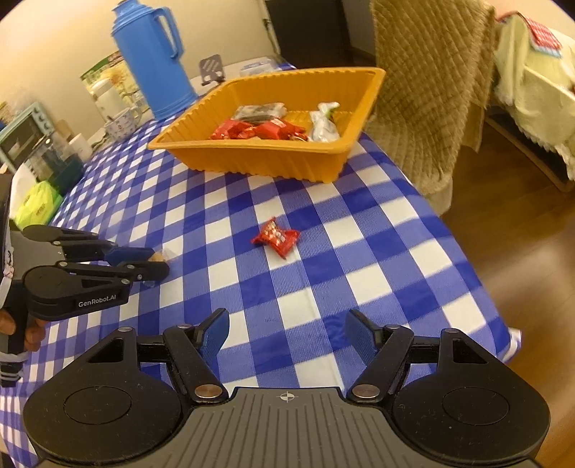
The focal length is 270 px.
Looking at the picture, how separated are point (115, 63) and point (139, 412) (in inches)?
39.73

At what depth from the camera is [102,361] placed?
6.6 cm

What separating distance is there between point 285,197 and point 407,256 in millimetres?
136

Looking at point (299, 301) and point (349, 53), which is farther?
point (349, 53)

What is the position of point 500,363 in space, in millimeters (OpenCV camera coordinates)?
(65, 34, 57)

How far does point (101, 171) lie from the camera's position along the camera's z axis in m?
0.501

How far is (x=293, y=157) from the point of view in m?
0.247

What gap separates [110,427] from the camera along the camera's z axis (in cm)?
3.8

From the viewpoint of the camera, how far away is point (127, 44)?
0.405 meters

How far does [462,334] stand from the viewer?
77 millimetres

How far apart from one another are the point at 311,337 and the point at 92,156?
82.4cm

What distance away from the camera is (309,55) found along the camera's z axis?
85.8cm

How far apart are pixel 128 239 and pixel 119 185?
0.173m

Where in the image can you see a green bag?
(36, 205)

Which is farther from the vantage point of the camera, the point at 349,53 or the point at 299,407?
the point at 349,53

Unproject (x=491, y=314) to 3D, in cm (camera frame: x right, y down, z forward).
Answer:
(15.3, 4.8, 15.4)

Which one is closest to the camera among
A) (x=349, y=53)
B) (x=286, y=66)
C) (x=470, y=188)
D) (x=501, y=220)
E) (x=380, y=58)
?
(x=286, y=66)

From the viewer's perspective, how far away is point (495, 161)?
118.1 centimetres

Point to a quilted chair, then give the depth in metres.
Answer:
[428,90], 0.582 metres
